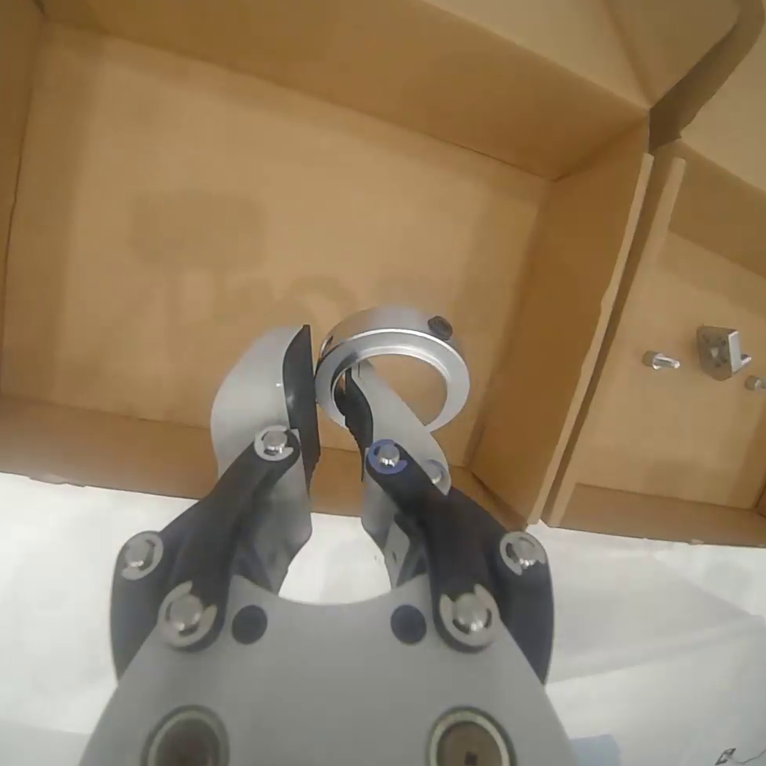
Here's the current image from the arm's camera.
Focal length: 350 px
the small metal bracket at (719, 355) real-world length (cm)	4.3
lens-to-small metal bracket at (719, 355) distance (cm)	28.2
